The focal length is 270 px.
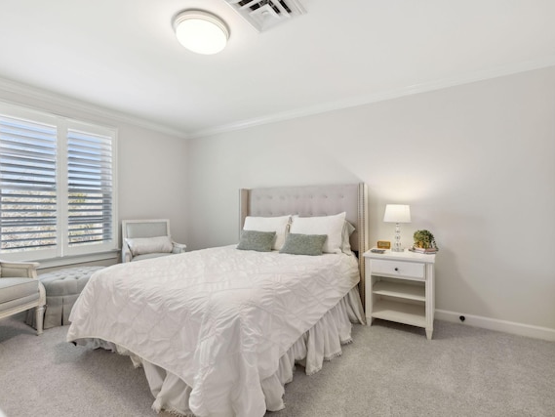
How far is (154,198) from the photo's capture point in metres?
4.32

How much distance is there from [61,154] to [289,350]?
3.46m

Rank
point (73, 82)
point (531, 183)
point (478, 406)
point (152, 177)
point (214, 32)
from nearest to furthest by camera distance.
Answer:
point (478, 406) < point (214, 32) < point (531, 183) < point (73, 82) < point (152, 177)

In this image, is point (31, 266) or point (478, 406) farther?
point (31, 266)

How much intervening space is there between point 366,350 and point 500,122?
242 cm

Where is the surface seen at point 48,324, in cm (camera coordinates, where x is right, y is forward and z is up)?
(-222, 262, -113)

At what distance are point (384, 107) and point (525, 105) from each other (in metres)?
1.23

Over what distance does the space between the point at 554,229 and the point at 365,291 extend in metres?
1.71

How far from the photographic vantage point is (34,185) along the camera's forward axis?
9.98ft

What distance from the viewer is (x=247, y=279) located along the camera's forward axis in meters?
1.81

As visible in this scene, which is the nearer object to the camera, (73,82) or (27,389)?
(27,389)

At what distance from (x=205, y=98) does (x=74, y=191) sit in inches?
79.4

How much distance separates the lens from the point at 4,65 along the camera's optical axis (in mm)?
2539

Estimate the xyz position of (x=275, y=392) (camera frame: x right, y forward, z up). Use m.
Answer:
(-0.01, 1.52, -1.03)

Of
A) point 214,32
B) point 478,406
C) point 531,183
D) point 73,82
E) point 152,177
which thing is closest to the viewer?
point 478,406

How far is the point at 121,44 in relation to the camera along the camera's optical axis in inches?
86.4

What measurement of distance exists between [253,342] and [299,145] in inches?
111

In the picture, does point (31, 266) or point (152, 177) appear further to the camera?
point (152, 177)

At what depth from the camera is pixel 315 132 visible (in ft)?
11.7

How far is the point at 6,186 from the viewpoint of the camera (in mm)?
2881

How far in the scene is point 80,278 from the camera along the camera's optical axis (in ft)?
9.18

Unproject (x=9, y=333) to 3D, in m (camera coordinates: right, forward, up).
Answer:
(-2.47, 2.50, -1.15)

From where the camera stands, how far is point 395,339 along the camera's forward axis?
2376 millimetres
